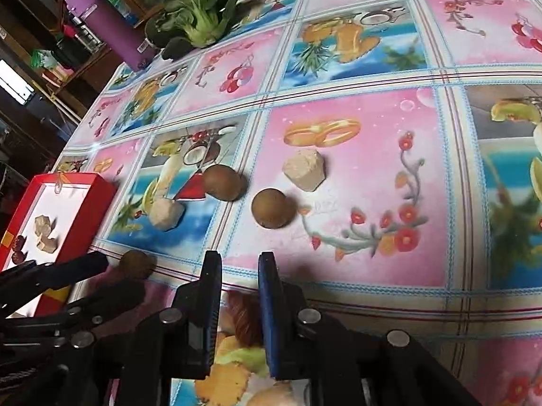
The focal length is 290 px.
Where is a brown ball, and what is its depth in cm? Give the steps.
Position in the image: (272, 208)
Opposite edges: (255, 196), (288, 222)
Size in the image = sqrt((288 - 255)**2 + (222 - 196)**2) = 42 px
Actual size ~ 2.2 cm
Depth = focal length * actual size / size in the image = 290 * 2.2 / 42 = 15.2 cm
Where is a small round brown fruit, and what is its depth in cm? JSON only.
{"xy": [136, 264], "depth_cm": 18.4}
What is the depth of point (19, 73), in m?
1.711
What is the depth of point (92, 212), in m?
0.261
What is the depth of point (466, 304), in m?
0.084
